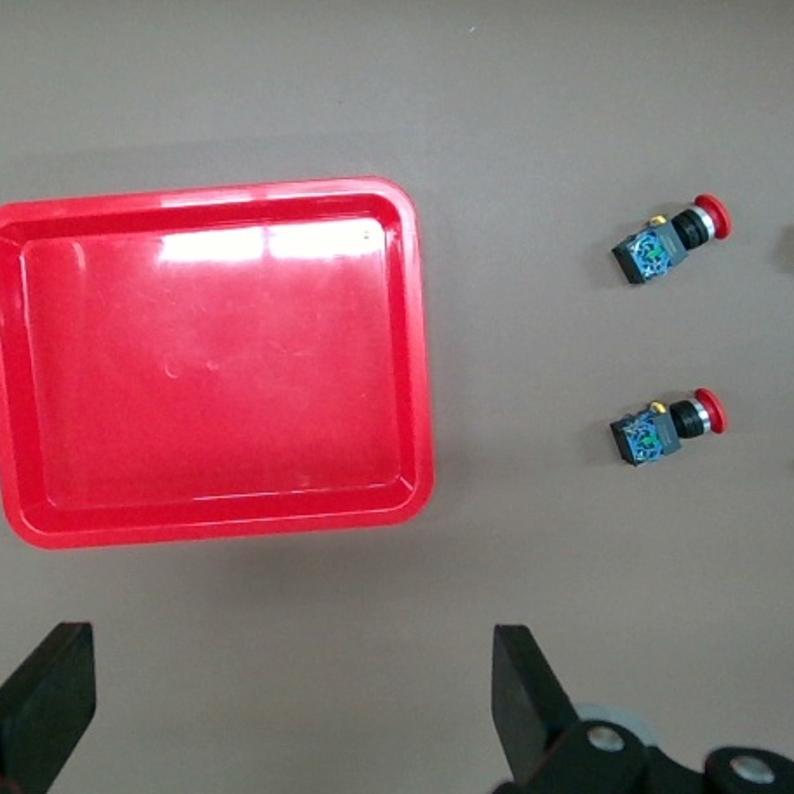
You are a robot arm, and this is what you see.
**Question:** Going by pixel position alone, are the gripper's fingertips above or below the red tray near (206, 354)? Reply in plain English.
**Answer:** In the shot, the gripper's fingertips are below the red tray near (206, 354).

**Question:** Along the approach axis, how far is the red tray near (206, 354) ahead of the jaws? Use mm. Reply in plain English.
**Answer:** The approach depth from the fingertips to the red tray near (206, 354) is about 379 millimetres.

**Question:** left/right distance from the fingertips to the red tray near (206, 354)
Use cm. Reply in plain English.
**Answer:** Taken left-right from the claw, the red tray near (206, 354) is located 9.5 centimetres to the left.

